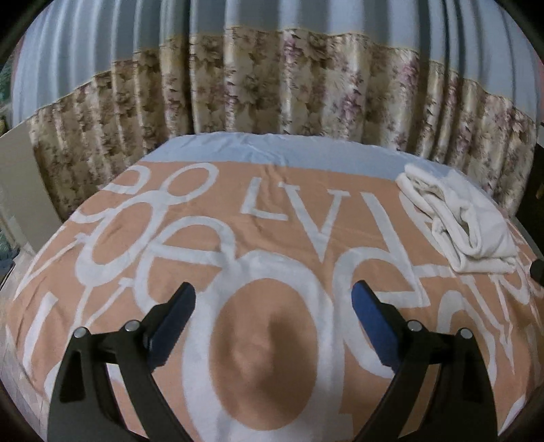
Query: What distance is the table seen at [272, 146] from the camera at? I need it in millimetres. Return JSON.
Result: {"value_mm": 494}
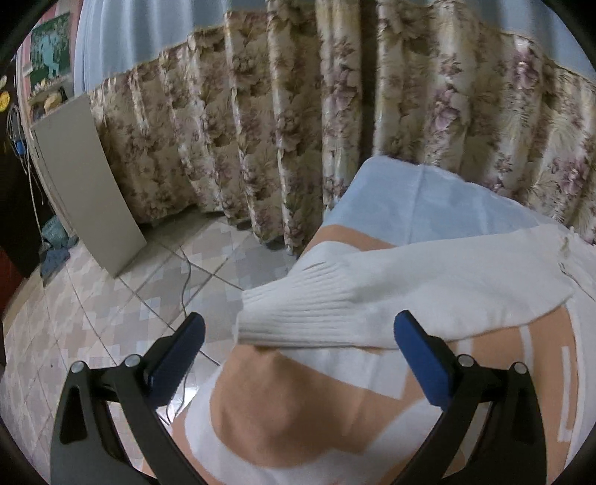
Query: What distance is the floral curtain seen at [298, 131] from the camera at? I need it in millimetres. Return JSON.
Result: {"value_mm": 624}
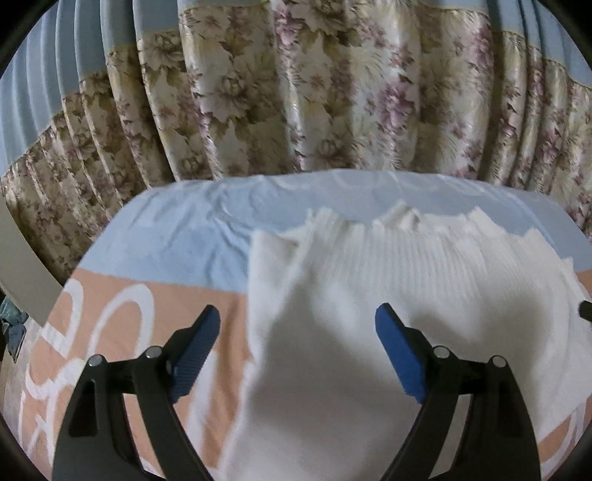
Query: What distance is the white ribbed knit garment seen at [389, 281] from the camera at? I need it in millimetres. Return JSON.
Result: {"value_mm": 194}
